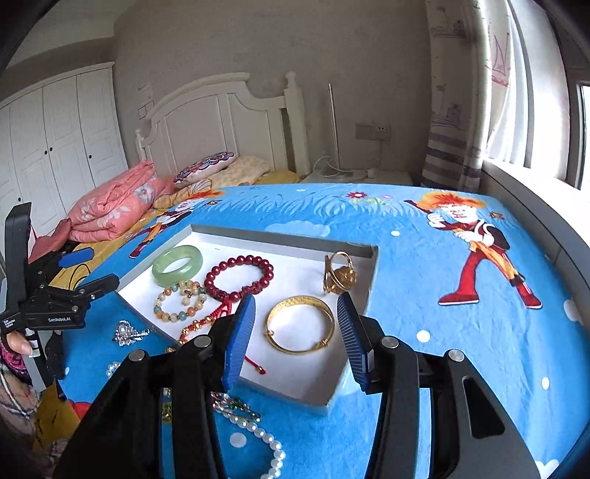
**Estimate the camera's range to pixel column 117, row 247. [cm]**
81.4

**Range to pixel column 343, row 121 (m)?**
1.014

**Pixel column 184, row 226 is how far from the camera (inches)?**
16.7

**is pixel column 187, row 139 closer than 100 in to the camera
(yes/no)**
yes

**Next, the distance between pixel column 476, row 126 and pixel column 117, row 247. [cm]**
140.3

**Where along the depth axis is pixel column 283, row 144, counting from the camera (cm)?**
116.8

